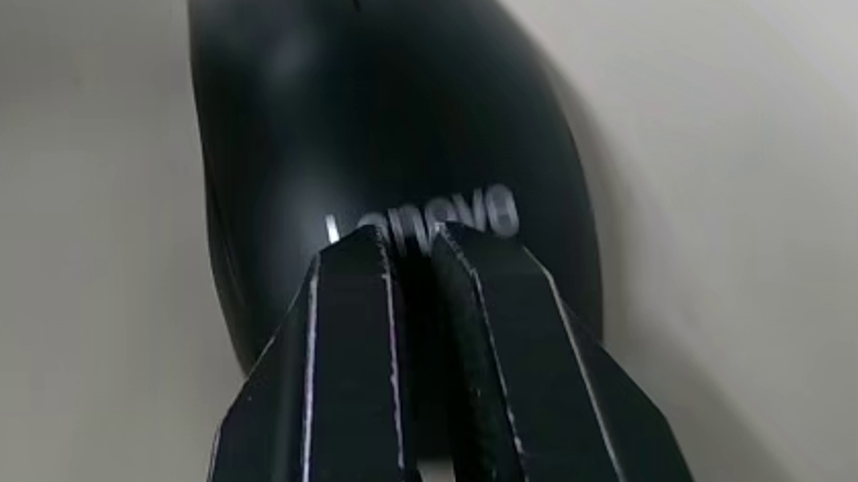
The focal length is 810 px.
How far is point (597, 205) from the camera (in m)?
0.13
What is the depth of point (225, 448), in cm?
6.4
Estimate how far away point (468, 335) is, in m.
0.07
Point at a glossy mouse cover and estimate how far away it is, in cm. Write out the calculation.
Location: (317, 54)
Edges: (205, 161), (567, 125)
Size in the image = sqrt((567 - 205)^2 + (161 - 125)^2) = 364 px
Physical size ≈ 5.9 cm
Distance = focal length * physical size / size in the image = 810 * 5.9 / 364 = 13.1 cm
